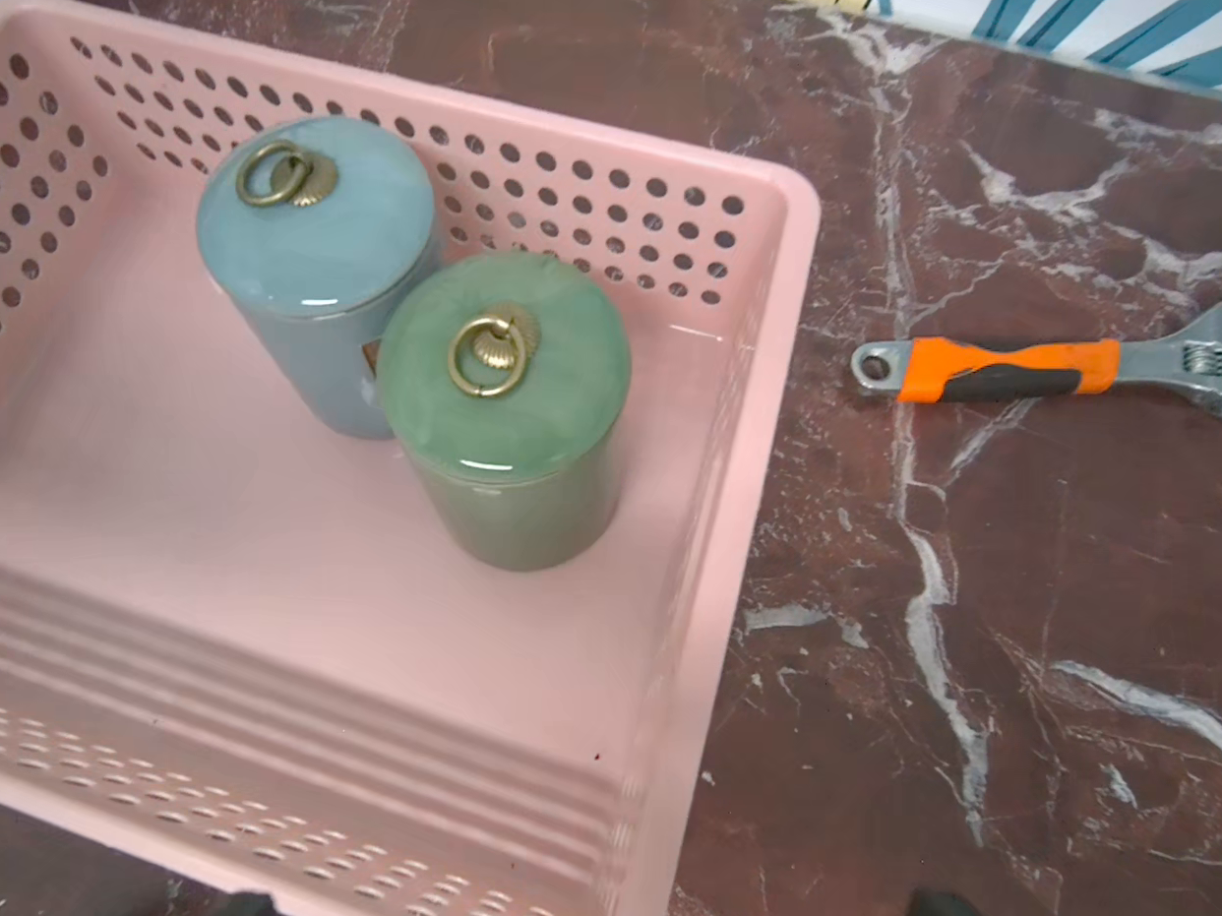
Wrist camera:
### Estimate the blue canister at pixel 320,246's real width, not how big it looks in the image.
7.0 cm

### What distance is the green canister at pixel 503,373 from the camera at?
19.6 cm

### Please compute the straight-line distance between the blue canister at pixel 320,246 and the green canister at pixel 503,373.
7.7 cm

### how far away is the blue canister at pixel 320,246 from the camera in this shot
21.4 cm

